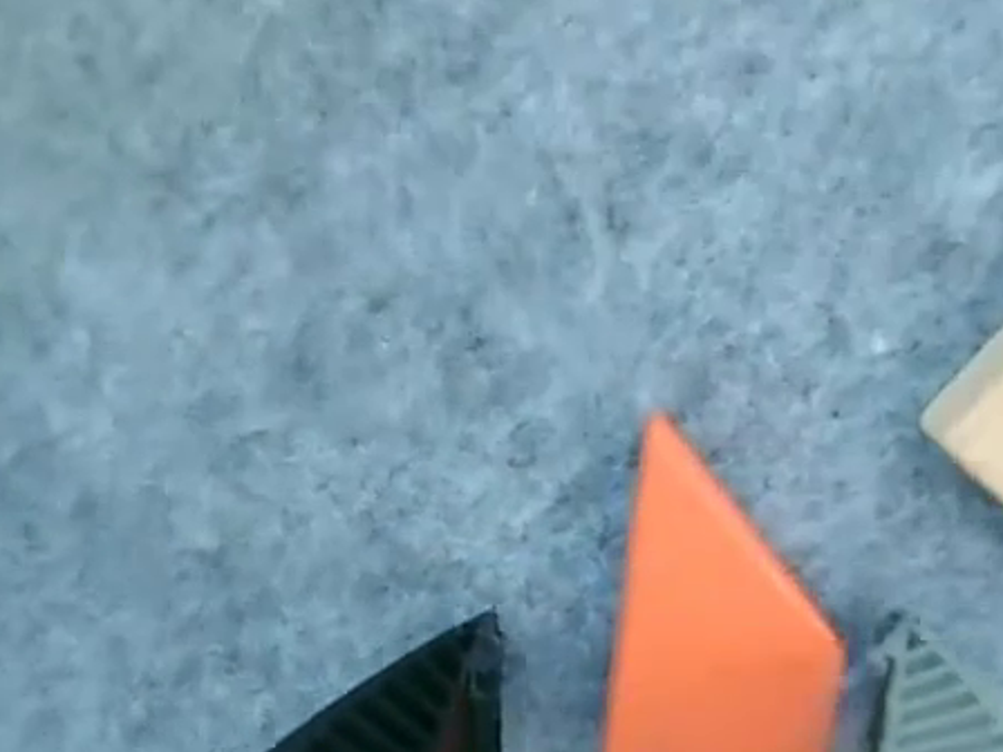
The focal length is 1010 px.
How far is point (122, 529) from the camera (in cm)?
11.5
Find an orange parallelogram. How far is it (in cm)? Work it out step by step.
Location: (728, 661)
Opposite edges: (612, 678), (836, 708)
Size in pixels = sqrt((836 - 612)^2 + (708 - 678)^2) = 226 px
True size ≈ 2.4 cm
Distance from the camera = focal length * true size / size in pixels = 1010 * 2.4 / 226 = 10.7 cm
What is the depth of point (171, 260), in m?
0.10
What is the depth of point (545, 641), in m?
0.12
